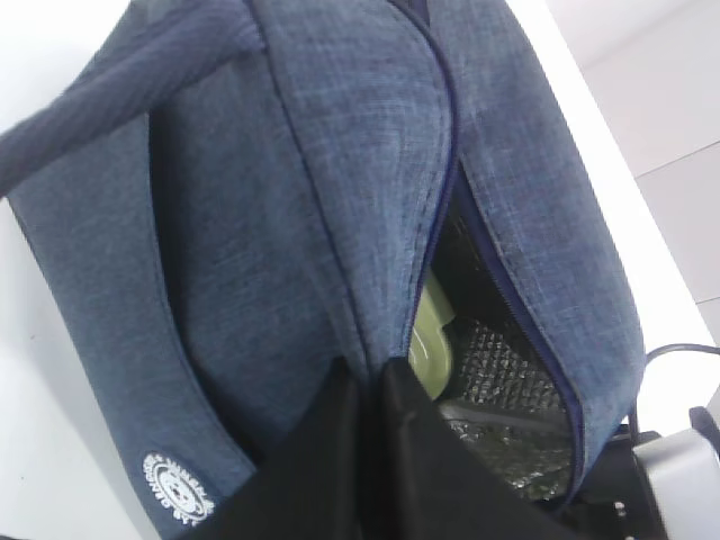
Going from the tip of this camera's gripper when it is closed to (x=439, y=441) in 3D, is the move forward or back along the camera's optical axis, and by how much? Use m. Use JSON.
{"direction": "back", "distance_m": 0.037}

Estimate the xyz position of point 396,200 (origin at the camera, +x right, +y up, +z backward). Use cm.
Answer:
(0.7, 1.0, -10.7)

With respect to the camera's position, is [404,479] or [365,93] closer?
[404,479]

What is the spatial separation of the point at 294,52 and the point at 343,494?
0.072m

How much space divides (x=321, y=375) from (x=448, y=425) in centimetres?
3.6

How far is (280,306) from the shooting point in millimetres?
119

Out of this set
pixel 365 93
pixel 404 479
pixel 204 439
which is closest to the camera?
pixel 404 479

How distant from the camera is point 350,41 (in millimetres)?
103

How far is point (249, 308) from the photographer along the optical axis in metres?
0.124

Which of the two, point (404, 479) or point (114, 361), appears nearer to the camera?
point (404, 479)

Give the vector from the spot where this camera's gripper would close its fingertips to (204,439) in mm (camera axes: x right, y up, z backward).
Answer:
(-43, -17, -25)

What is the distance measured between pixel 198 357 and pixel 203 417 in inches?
0.67

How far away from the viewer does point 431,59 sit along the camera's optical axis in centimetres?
11.2

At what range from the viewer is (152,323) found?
0.143 m

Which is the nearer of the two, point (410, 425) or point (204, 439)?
point (410, 425)

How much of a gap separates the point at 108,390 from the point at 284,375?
0.073 m

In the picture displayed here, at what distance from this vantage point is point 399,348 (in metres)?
0.108

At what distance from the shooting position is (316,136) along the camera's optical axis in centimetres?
9.8

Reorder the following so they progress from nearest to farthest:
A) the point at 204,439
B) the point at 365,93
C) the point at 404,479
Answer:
1. the point at 404,479
2. the point at 365,93
3. the point at 204,439

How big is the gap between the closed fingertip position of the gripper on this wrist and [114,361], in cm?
8.1

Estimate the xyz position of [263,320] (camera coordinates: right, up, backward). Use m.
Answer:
(-0.021, -0.015, -0.122)

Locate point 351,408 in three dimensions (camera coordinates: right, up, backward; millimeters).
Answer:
(-1, -26, -93)

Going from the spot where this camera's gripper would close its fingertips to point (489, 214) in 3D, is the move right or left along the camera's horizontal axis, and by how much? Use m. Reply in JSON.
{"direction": "right", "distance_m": 0.028}

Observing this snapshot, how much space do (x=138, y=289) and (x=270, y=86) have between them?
0.072m

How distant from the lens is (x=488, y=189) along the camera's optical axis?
0.427 feet

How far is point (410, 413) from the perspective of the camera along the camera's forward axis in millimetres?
91

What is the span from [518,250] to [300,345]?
0.056 m
